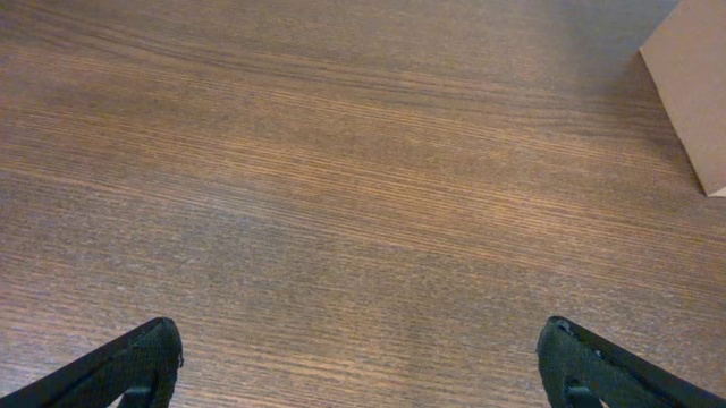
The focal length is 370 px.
Prompt: Please tell me whether the spot at pixel (x=307, y=229) or the spot at pixel (x=47, y=27) is farther from the camera.
Response: spot at pixel (x=47, y=27)

Prompt: Give the depth of the spot at pixel (x=513, y=136) relative to the camera. (Unit: inches) No need to be exact. Digits only.
Response: 9

Prompt: Give me the depth of the spot at pixel (x=351, y=129). (Unit: inches) No need to be exact. Digits only.
Response: 9

Prompt: How far into the scene is the spot at pixel (x=609, y=110), counting from the camera (inches)? No need to be exact. Digits only.
Response: 10

Prompt: Depth estimate for the spot at pixel (x=660, y=204), please. (Unit: inches) No need to be exact. Digits only.
Response: 9

Prompt: What depth would a depth sensor at the camera report for the spot at pixel (x=65, y=33) (inches)? No need to be exact. Digits only.
Response: 10

Prompt: What is the distance between the spot at pixel (x=660, y=204) and the spot at pixel (x=65, y=33), measured point to point (inches)? No need to be exact. Digits only.
Response: 16

